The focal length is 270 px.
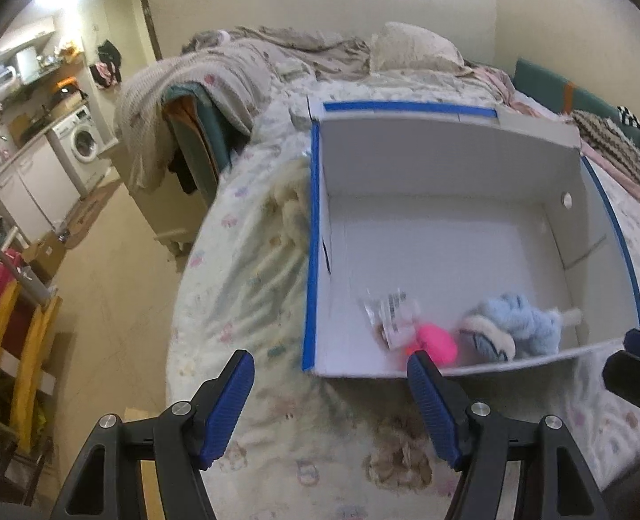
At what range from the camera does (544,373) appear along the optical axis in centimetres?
20.9

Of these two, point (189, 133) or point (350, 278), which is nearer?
point (350, 278)

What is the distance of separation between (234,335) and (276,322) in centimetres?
5.0

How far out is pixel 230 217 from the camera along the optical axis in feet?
1.278

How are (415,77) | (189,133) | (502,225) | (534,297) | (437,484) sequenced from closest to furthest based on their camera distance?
1. (437,484)
2. (534,297)
3. (502,225)
4. (189,133)
5. (415,77)

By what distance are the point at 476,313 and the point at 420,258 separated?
90 mm

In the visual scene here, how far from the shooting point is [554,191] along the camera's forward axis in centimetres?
27.6

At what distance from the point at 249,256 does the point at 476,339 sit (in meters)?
0.284

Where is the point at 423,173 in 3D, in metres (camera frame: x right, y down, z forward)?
(0.121, -0.104, 0.299)

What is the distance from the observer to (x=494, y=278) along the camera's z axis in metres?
0.275

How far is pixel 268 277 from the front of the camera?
332mm

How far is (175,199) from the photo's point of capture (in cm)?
81.9

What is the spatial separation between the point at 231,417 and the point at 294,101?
2.837 ft

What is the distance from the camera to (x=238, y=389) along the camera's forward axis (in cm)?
9.2

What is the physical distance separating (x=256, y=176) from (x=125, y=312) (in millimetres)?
954

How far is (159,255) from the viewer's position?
112.4 centimetres

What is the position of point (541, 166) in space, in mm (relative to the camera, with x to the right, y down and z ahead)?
(278, -127, 248)

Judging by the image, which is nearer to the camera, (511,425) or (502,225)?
(511,425)

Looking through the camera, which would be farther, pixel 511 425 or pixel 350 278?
pixel 350 278

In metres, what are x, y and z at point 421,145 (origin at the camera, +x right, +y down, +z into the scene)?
(0.107, -0.124, 0.261)

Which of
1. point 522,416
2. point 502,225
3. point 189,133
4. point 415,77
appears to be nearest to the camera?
point 522,416

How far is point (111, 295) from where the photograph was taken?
3.396 feet
